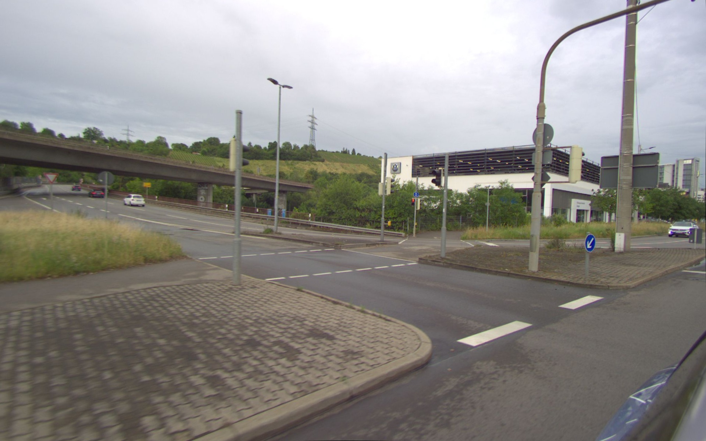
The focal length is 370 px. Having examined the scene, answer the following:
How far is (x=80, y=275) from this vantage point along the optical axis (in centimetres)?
770

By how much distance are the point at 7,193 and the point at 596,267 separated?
79.6 metres

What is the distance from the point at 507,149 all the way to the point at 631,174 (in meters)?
49.9

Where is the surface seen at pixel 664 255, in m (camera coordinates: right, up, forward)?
(12.53, -1.50, 14.48)

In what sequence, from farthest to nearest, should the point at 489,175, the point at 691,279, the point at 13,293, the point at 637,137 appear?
the point at 489,175
the point at 637,137
the point at 691,279
the point at 13,293

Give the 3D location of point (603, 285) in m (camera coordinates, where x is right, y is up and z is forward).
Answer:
(5.59, -1.46, 7.98)

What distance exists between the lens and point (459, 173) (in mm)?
74113

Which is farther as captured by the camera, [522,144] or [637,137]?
[522,144]

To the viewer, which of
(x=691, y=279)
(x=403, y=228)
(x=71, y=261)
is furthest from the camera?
(x=403, y=228)

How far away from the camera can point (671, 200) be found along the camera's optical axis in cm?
5945

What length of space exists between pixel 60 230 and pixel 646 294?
45.6 feet

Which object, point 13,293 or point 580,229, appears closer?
point 13,293

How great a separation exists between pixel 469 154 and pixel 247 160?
66567mm

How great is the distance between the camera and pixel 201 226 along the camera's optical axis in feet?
86.0

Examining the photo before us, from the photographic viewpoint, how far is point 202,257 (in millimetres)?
11308

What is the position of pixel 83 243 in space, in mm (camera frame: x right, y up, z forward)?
(-6251, -611, 8625)

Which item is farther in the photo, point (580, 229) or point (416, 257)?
point (580, 229)

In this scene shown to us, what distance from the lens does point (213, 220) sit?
32858mm

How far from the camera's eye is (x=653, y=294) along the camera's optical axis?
7.20 meters

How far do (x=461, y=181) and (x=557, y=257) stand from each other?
194 ft

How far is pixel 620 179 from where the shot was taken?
16939mm

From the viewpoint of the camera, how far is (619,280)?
27.3 feet

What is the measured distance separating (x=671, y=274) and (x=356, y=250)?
9.52 meters
